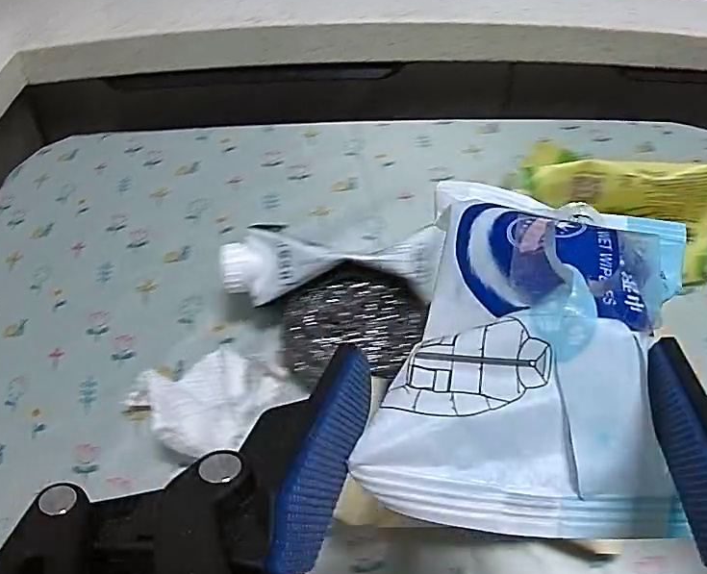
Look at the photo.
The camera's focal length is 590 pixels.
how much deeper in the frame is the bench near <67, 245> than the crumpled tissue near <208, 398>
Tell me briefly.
Something like 10 centimetres.
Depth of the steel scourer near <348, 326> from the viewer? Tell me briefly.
Approximately 31 centimetres.
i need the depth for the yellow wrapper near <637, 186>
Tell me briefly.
Around 31 centimetres.
